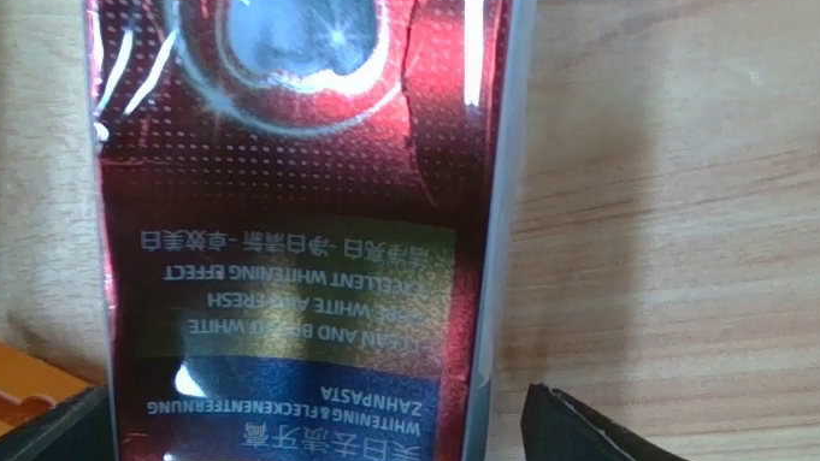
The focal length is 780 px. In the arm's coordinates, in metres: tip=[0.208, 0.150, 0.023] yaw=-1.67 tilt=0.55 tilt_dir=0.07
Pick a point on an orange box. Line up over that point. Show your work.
Orange box: pixel (0, 386)
Going straight down, the gripper lands at: (321, 405)
Offset right in the image ≈ -0.061 m
Offset up in the image ≈ 0.005 m
Image right, in the arm's axes = (cos(yaw), sin(yaw)) = (cos(-1.67), sin(-1.67)) = (-0.099, -0.995)
Image up, in the arm's axes = (-sin(yaw), cos(yaw)) = (0.995, -0.099)
Move = offset right · image right + offset up · image up = -0.061 · (-0.099, -0.995) + 0.005 · (0.995, -0.099) = (0.011, 0.060) m
Target = tip + move = (0.208, 0.150) + (0.011, 0.060) = (0.219, 0.210) m
Distance to move = √(0.011² + 0.060²) = 0.061 m
Lined up to begin with (within 0.02 m)? 0.061 ≥ 0.02, so no
